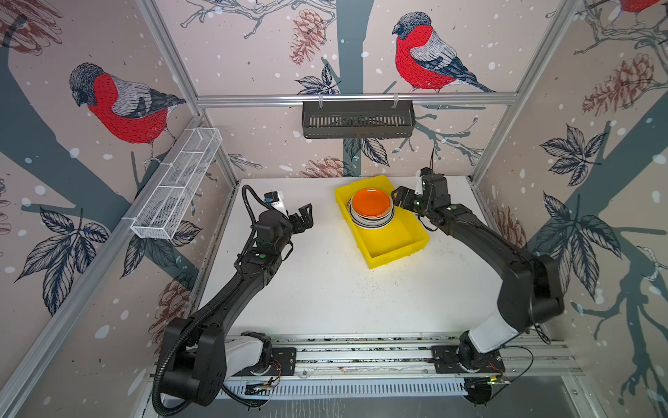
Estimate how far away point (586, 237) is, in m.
0.687
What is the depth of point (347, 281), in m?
0.908
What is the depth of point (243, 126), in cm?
107.4
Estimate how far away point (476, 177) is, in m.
1.256
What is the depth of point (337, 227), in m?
1.066
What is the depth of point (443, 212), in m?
0.644
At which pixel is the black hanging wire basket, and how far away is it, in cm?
(323, 120), 96.9 cm
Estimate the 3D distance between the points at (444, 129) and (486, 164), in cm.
29.4
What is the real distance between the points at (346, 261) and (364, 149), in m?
0.524
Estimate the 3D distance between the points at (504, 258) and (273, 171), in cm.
104.5
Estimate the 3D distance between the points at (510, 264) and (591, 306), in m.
0.432
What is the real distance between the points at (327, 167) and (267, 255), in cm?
69.7
